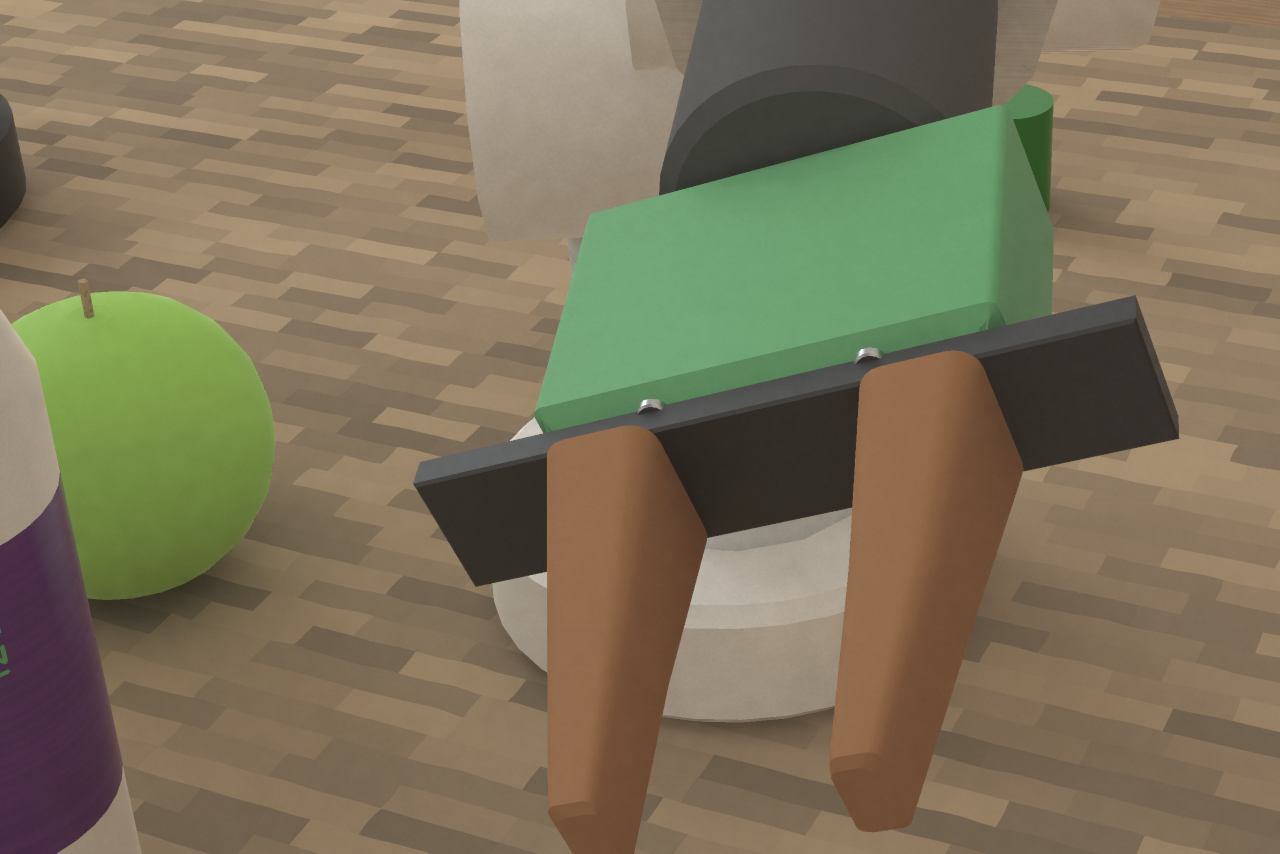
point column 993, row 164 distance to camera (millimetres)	364
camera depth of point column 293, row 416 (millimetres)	726
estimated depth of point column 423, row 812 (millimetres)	566
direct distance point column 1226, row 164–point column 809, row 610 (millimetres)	341
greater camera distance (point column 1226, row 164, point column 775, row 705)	point column 1226, row 164
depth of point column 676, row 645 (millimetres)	341
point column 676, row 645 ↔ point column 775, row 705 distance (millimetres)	244
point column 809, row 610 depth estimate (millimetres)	570
